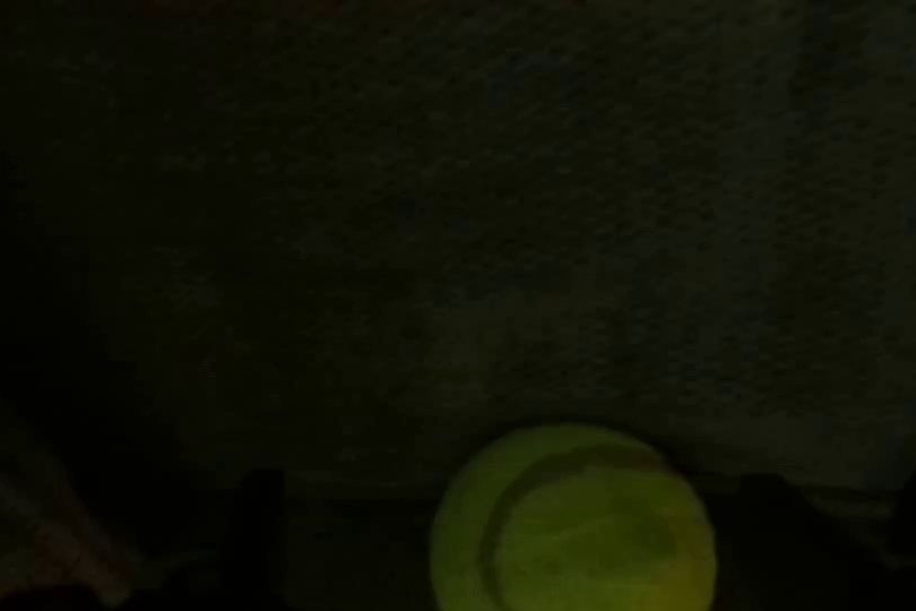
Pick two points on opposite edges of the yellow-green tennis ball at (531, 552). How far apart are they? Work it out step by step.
Physical span ≈ 5.8 cm
Opposite edges: (431, 546), (715, 563)
Span in pixels = sqrt((715 - 431)^2 + (563 - 546)^2) = 285 px
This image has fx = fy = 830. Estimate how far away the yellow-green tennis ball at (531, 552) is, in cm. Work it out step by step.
Distance = focal length * physical span / span in pixels = 830 * 5.8 / 285 = 16.9 cm
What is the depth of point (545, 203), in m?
0.158
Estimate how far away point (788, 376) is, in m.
0.169
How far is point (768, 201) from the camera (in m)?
0.150
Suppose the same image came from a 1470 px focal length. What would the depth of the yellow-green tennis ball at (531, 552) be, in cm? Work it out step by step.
Distance = focal length * physical span / span in pixels = 1470 * 5.8 / 285 = 29.9 cm
